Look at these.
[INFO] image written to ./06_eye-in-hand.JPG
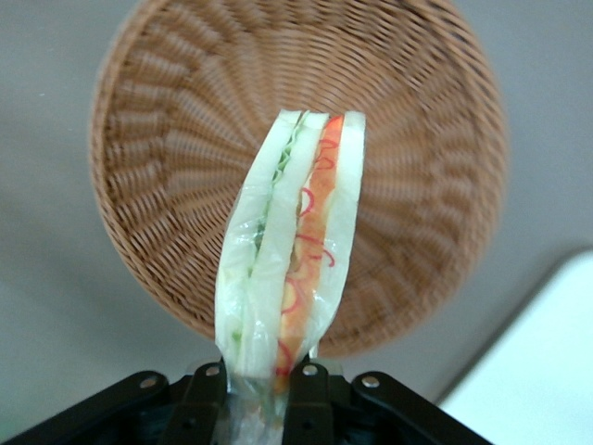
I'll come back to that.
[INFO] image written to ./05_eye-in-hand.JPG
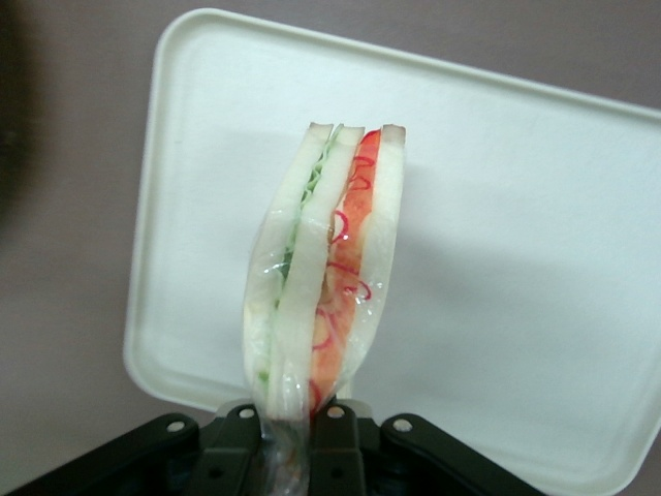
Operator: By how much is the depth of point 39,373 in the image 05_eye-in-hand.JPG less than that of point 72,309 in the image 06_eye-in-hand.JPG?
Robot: 5.7 centimeters
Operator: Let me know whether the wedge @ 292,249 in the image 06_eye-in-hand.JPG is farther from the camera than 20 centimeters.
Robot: No
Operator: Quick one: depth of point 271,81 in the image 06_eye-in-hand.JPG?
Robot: 27.4 centimeters
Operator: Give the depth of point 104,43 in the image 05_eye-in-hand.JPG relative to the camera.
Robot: 25.1 centimeters
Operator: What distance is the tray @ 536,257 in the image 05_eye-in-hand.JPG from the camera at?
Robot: 26.3 centimeters
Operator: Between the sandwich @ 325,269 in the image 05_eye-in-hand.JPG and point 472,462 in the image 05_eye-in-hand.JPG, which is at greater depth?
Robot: The sandwich @ 325,269 in the image 05_eye-in-hand.JPG
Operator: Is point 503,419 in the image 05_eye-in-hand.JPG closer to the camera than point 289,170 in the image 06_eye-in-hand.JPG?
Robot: No
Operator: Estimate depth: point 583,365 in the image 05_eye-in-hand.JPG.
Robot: 27.8 centimeters
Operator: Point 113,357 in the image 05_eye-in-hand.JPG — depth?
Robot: 30.6 centimeters
